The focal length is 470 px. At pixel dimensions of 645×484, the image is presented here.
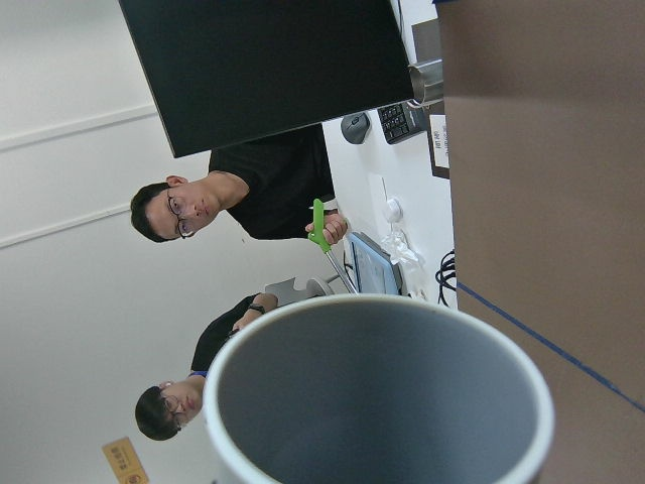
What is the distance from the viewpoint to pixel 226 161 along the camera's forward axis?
147.4cm

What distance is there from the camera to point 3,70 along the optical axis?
6.297ft

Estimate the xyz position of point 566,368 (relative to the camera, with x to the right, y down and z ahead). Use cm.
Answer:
(29.3, 15.4, 56.1)

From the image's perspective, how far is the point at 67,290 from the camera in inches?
88.89

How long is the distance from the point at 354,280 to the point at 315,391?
122.0cm

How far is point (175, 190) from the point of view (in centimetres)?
141.8

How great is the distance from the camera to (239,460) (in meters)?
0.097

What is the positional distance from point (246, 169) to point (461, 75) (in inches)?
39.24

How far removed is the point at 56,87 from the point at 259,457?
2.319 meters

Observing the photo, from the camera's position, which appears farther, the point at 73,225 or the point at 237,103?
the point at 73,225

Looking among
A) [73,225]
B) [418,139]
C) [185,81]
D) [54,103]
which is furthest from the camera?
[73,225]

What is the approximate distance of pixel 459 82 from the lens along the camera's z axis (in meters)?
0.569

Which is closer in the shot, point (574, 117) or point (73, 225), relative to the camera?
point (574, 117)

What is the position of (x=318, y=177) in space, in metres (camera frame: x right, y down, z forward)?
(-0.016, -0.201, 1.501)

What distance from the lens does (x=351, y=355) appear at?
15.5 cm

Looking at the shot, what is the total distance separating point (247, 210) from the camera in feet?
5.061

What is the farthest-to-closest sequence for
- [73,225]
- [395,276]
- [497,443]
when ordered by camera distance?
[73,225], [395,276], [497,443]

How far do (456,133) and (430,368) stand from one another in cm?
50.8

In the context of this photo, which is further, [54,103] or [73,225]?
[73,225]

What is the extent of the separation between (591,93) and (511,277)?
260mm

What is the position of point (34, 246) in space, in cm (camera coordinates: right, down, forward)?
(-133.5, 2.8, 214.9)

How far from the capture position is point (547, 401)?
11.4 centimetres

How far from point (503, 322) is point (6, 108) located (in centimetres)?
216.6
